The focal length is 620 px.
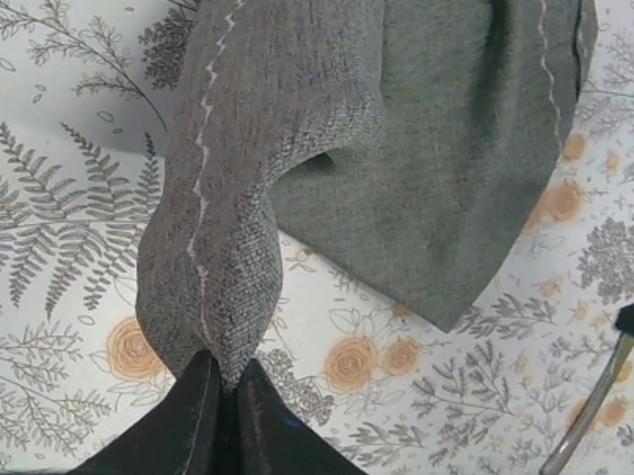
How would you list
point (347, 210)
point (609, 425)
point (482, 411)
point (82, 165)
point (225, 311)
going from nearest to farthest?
point (225, 311) → point (82, 165) → point (347, 210) → point (482, 411) → point (609, 425)

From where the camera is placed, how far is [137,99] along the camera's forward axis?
315 millimetres

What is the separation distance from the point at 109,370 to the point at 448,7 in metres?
0.287

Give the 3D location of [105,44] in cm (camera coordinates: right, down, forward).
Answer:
(-10.5, -9.6, 30.3)

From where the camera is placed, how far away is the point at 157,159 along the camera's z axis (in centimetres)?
32.6

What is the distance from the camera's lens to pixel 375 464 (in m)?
0.449

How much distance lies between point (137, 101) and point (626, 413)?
0.516m

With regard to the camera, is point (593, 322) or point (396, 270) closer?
point (396, 270)

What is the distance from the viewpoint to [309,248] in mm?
385

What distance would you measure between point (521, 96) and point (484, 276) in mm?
116

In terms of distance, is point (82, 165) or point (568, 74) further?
point (568, 74)

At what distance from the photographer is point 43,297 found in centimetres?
30.8

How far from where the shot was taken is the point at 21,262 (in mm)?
300

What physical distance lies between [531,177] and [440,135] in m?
0.077

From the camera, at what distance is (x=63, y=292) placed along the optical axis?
1.027 feet

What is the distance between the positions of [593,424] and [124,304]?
1.449 feet

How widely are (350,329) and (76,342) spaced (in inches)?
7.05

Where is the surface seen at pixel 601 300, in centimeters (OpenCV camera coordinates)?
(23.1, 5.3, 53.3)

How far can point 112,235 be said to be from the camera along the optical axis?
12.64 inches

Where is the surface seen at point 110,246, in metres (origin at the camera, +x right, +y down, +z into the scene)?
(-0.111, 0.005, 0.322)

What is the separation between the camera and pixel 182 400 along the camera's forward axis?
105mm

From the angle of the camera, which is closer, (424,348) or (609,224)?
(424,348)

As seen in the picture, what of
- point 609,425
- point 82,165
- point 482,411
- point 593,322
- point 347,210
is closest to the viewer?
point 82,165
